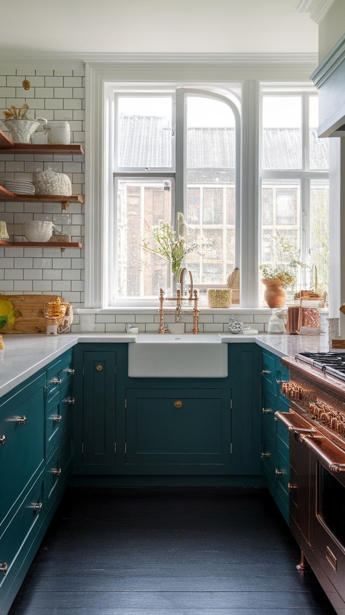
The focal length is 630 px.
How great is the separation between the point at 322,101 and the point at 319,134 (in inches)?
6.1

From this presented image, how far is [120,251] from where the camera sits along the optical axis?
4.84m

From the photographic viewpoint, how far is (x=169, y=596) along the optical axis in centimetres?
263

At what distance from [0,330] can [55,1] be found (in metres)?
2.18

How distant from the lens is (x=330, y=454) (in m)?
2.21

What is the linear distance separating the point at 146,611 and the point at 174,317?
2.48 m

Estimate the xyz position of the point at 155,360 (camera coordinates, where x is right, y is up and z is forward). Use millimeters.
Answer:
(-109, -334, 4041)

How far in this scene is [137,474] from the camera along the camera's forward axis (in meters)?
4.10

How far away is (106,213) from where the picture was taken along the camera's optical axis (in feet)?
15.4

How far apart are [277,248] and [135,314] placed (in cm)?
118

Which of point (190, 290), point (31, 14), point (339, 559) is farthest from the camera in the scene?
point (190, 290)

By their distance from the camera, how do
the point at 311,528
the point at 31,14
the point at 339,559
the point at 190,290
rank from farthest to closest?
the point at 190,290 → the point at 31,14 → the point at 311,528 → the point at 339,559

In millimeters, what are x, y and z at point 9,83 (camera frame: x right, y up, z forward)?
(-1190, 1636, 4634)

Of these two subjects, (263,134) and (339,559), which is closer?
(339,559)

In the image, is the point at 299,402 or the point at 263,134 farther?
the point at 263,134

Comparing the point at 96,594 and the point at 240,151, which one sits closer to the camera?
the point at 96,594

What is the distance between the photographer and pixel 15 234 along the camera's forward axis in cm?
462

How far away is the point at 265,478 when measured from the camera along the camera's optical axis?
3.98 meters

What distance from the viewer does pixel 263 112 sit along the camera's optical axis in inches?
190

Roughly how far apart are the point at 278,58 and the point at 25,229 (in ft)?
7.20

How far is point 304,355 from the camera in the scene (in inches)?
117

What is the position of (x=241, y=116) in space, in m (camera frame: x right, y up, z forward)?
(0.52, 1.42, 4.70)

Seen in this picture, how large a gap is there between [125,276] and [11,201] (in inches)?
39.2
